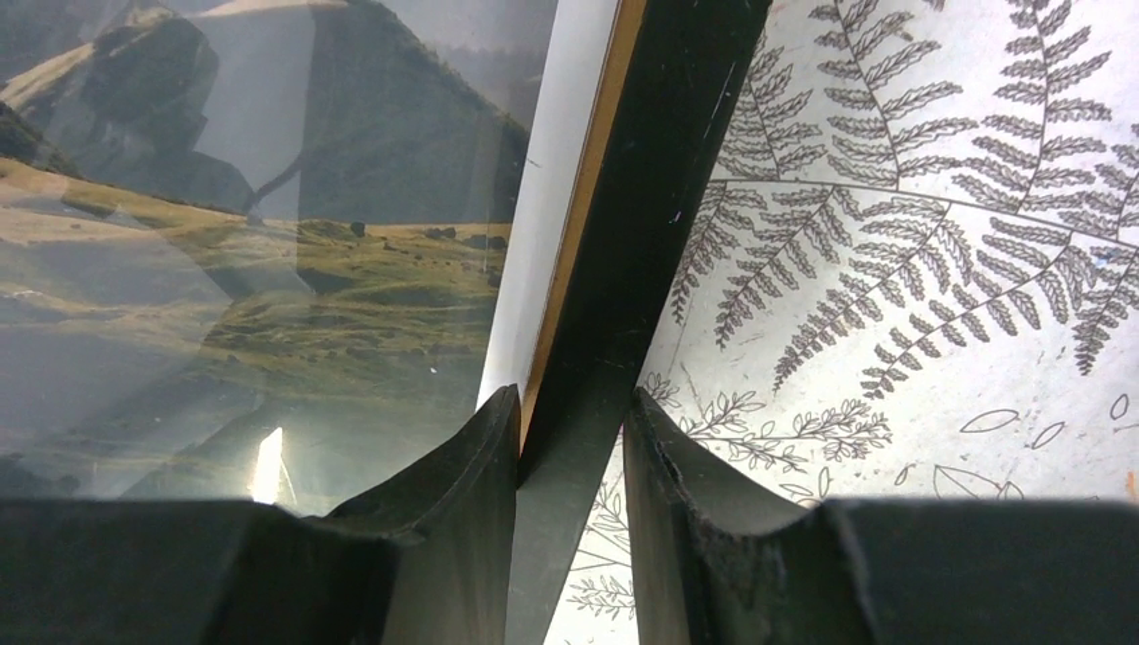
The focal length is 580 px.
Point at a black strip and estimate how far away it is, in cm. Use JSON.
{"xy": [697, 36], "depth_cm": 11.4}
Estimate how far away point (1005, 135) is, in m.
0.12
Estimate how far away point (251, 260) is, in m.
0.16
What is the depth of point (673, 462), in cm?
9.2
